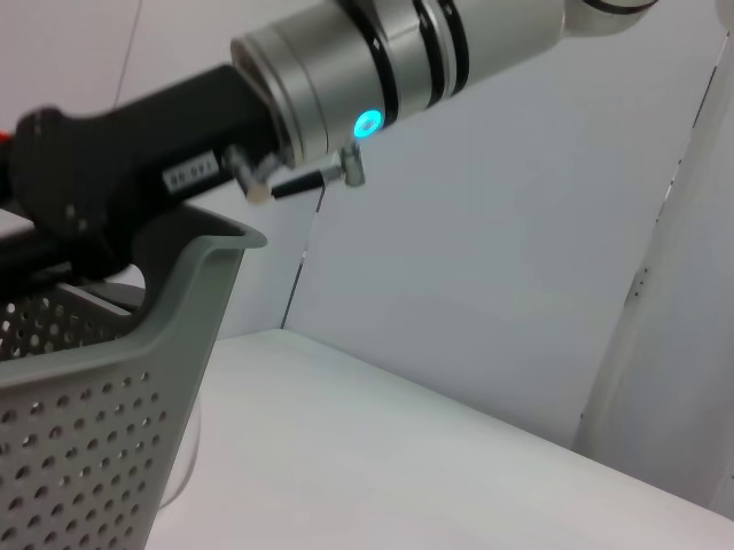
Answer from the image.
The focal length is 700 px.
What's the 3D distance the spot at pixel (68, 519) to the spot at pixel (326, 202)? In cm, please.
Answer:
I'd say 67.9 cm.
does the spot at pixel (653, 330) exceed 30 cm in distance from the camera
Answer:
Yes
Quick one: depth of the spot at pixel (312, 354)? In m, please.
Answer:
Close to 0.835 m.
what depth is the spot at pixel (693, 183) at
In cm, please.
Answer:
About 76.0 cm from the camera.
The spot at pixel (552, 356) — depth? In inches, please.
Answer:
About 31.7 in from the camera.
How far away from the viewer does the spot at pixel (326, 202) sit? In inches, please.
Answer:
34.9 in.
